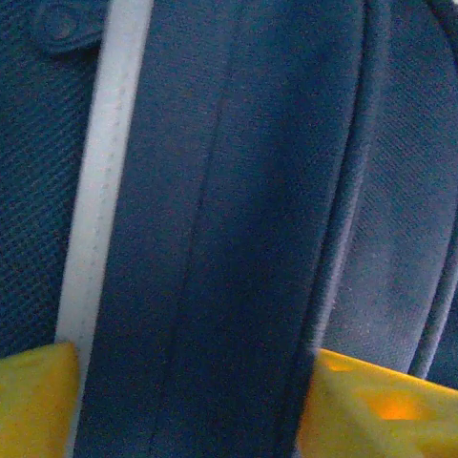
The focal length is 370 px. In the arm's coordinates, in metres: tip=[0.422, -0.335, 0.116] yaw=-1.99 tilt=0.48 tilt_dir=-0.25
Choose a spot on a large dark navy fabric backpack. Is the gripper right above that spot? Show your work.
Large dark navy fabric backpack: at (234, 191)
Spot straight below the gripper: (182, 360)
Error right in the image ≈ 0.013 m
Error up in the image ≈ 0.044 m
Image right, in the arm's axes = (cos(yaw), sin(yaw)) = (cos(-1.99), sin(-1.99)) = (-0.407, -0.913)
Image up, in the arm's axes = (-sin(yaw), cos(yaw)) = (0.913, -0.407)
Move = error right · image right + error up · image up = 0.013 · (-0.407, -0.913) + 0.044 · (0.913, -0.407) = (0.035, -0.030) m
Goal = tip + move = (0.422, -0.335) + (0.035, -0.030) = (0.457, -0.365) m
Distance to move = √(0.035² + (-0.030)²) = 0.046 m
Lined up (within 0.02 m)? 0.046 ≥ 0.02, so no
